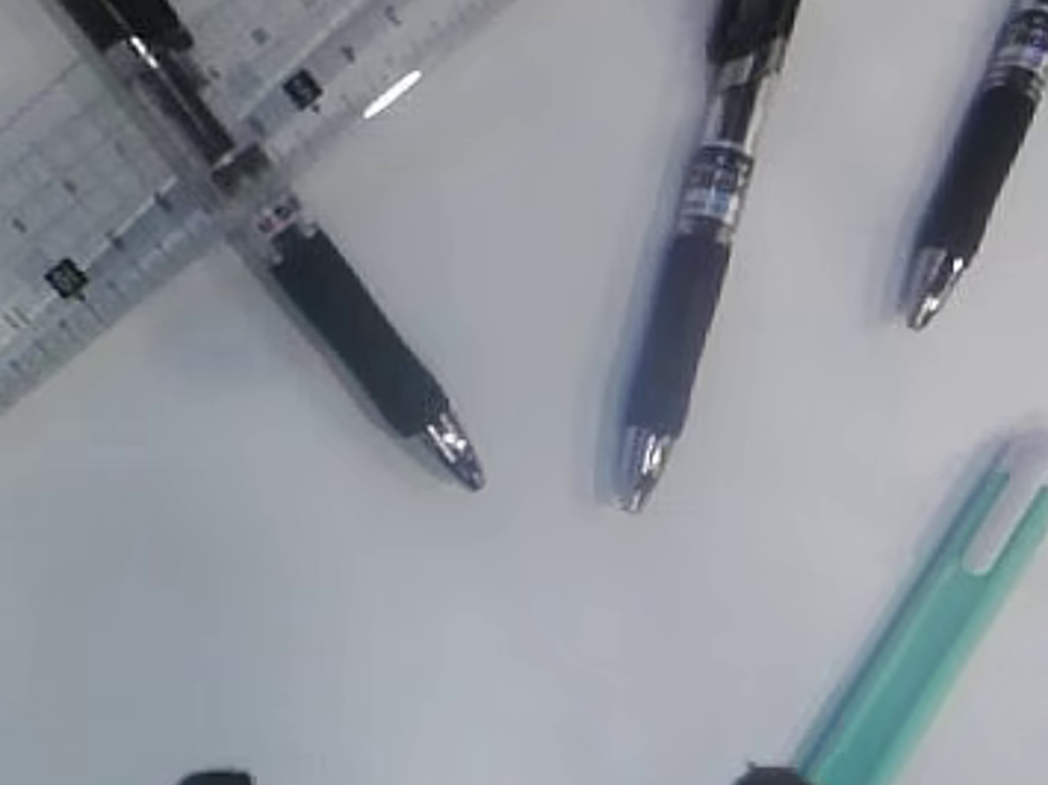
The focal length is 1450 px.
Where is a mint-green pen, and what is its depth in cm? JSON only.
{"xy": [937, 638], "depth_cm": 29.9}
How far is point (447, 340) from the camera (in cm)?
26.6
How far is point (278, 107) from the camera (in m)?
0.243
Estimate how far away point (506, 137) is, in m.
0.269
